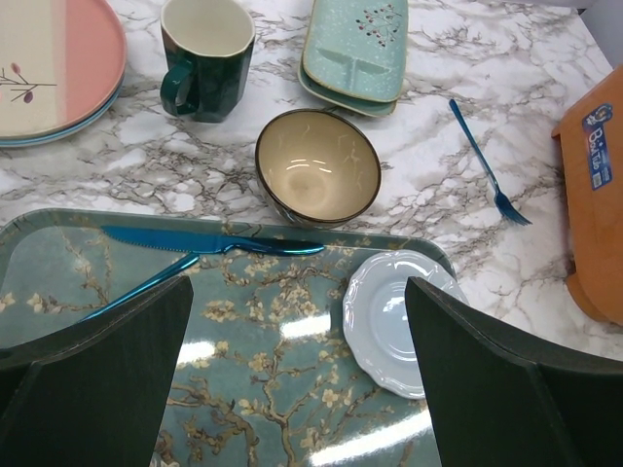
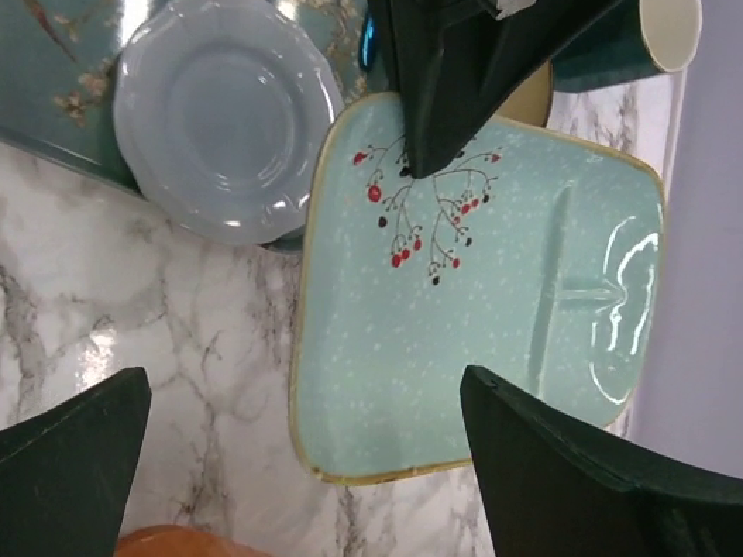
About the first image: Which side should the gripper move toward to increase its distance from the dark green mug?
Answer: Right.
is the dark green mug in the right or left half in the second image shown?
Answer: Right.
